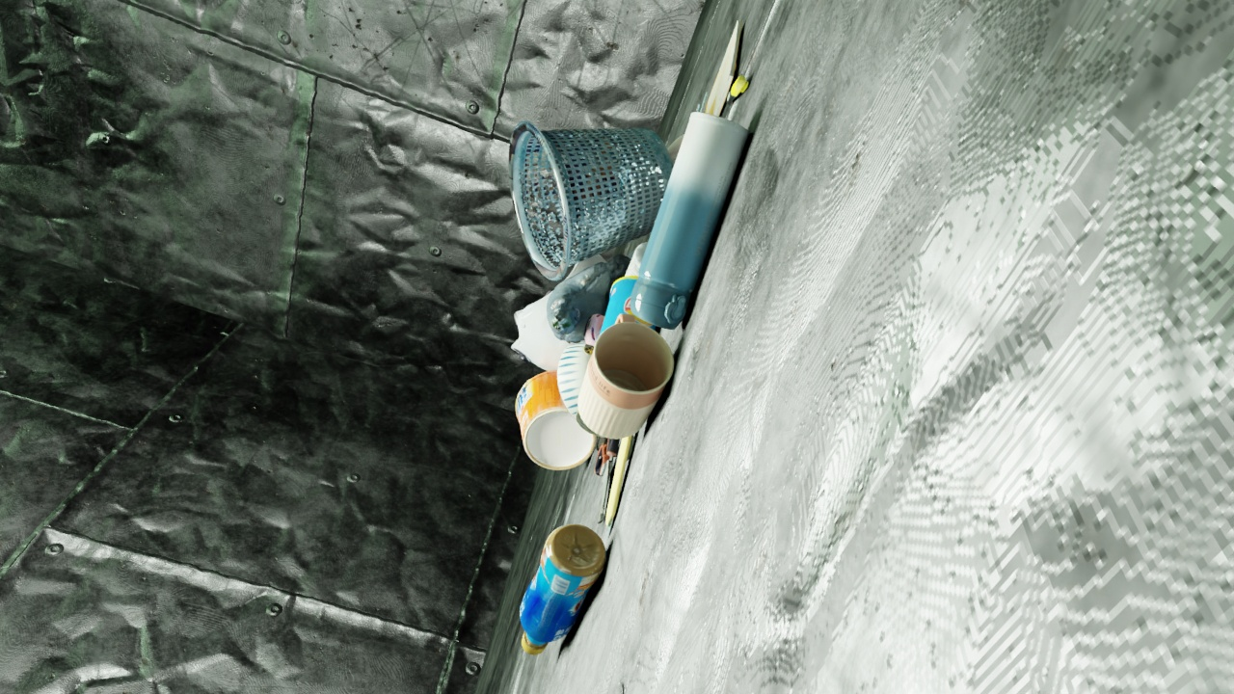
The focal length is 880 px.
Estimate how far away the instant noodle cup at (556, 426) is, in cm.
149.4
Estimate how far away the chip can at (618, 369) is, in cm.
111.0
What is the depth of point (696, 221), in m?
0.880
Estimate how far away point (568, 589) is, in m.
0.939
